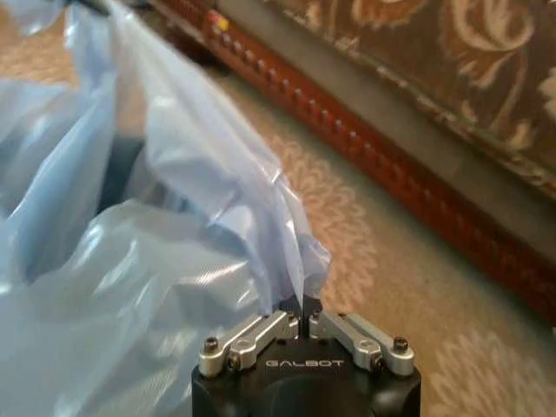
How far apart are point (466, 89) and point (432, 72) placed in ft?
0.194

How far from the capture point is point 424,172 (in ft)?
2.068

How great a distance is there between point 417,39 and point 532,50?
162 millimetres

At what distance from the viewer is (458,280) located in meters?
0.694

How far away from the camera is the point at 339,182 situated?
2.547 ft

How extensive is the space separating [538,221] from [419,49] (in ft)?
1.187

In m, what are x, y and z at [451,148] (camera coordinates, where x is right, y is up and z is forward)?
(0.356, 0.104, 0.588)

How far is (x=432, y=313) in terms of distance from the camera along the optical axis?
60.6 centimetres

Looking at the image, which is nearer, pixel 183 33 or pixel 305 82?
pixel 305 82

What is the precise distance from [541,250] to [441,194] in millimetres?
206

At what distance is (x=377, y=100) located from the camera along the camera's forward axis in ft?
2.065

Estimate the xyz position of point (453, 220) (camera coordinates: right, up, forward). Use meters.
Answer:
(0.385, -0.009, 0.626)

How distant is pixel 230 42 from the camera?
2.463 feet

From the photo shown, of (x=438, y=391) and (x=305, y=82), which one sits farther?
(x=305, y=82)

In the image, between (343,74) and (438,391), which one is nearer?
(438,391)

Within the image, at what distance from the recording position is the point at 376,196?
31.31 inches

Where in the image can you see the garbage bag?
(148,261)

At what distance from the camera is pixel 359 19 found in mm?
516
